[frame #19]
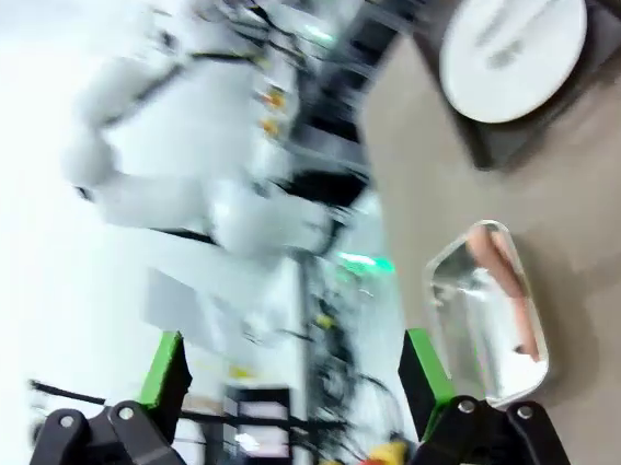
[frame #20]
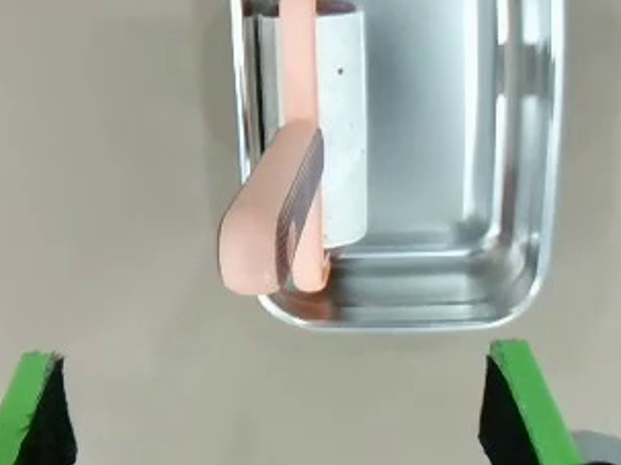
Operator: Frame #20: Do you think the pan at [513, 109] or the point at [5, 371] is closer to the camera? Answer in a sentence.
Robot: The pan at [513, 109] is closer.
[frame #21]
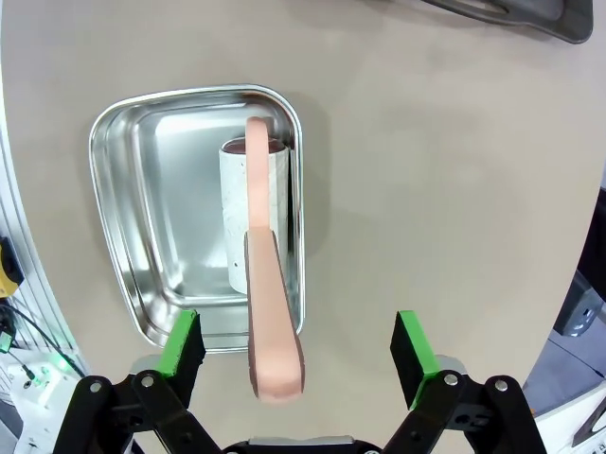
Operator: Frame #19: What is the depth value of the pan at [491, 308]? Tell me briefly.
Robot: Roughly 0.421 metres.
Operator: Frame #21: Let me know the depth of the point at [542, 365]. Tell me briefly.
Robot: 1.597 metres from the camera.
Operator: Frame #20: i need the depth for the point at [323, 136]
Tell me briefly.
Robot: 0.299 metres or so.
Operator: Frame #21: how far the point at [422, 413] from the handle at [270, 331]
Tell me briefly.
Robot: approx 0.059 metres
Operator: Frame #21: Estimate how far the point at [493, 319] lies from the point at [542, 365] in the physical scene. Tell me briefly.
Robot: Around 1.878 metres, point to point.
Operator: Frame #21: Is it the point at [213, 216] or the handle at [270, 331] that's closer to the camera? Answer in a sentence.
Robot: The handle at [270, 331] sits closer.
